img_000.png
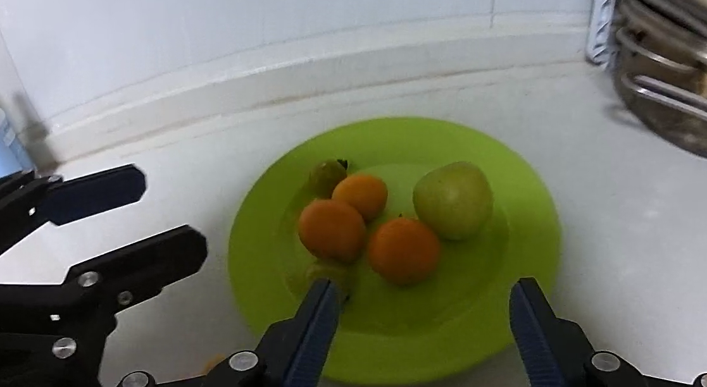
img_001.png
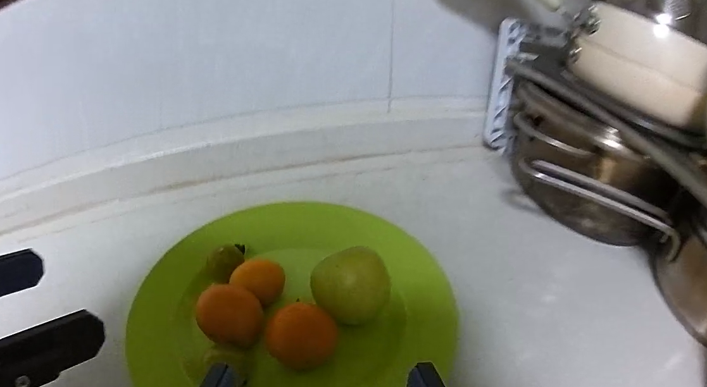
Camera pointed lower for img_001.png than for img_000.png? no
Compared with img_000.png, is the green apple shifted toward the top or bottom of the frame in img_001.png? bottom
